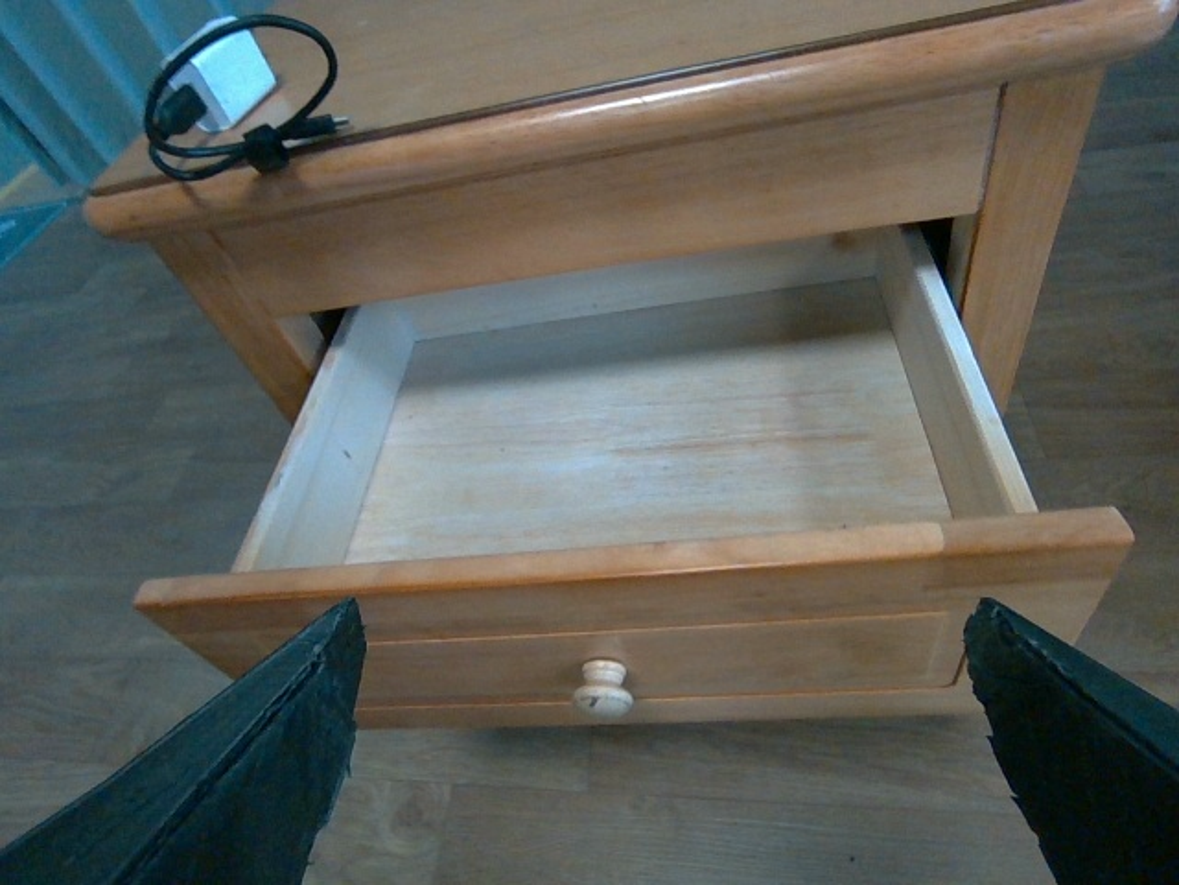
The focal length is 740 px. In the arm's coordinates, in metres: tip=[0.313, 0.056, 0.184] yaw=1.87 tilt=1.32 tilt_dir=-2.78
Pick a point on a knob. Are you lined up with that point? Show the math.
Knob: at (605, 684)
Where the gripper would land if it went straight down: below the picture
Error right in the picture ≈ -0.049 m
Error up in the picture ≈ 0.092 m
Picture right, in the arm's axes = (cos(yaw), sin(yaw)) = (cos(1.87), sin(1.87)) = (-0.295, 0.956)
Picture up, in the arm's axes = (-sin(yaw), cos(yaw)) = (-0.956, -0.295)
Move = error right * picture right + error up * picture up = -0.049 * (-0.295, 0.956) + 0.092 * (-0.956, -0.295) = (-0.073, -0.074) m
New position = tip + move = (0.313, 0.056) + (-0.073, -0.074) = (0.240, -0.018) m
Length of the move = sqrt((-0.073)^2 + (-0.074)^2) = 0.104 m
Lined up (within 0.02 m)? 0.104 >= 0.02, so no
